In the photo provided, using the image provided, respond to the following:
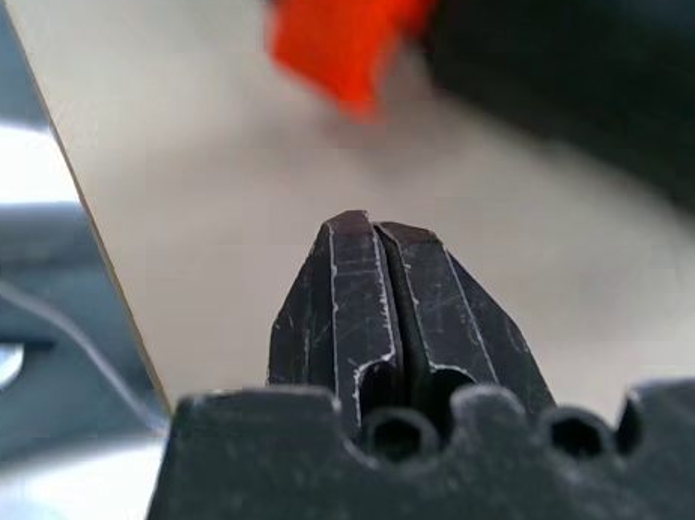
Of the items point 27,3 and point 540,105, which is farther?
point 27,3

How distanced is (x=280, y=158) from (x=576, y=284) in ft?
0.266

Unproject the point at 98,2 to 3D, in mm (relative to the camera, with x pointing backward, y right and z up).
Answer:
(-180, -79, 82)

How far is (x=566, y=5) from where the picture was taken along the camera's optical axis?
122mm

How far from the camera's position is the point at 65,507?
27.9 centimetres

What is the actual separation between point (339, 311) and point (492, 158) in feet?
0.328

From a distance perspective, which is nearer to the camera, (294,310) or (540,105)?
(294,310)

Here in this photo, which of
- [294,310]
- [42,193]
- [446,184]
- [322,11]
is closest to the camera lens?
[294,310]

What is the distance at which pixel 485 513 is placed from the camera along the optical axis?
0.046m

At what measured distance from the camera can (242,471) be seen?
1.91 inches

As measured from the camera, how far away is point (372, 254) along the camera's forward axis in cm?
7.9

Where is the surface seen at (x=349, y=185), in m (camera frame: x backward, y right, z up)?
(-0.150, 0.001, 0.019)

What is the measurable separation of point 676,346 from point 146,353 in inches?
4.83

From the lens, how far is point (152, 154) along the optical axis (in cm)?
16.0

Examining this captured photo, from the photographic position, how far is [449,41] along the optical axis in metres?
0.137

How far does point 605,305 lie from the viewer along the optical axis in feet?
0.461

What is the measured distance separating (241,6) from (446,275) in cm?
13.7

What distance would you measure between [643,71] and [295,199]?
0.280 feet

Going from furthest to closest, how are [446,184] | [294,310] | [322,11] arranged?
[446,184]
[322,11]
[294,310]

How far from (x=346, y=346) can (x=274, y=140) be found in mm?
106

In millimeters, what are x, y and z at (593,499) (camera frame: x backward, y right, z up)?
(-46, 19, -18)

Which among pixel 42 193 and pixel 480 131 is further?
pixel 42 193

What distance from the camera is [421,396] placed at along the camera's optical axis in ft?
0.212
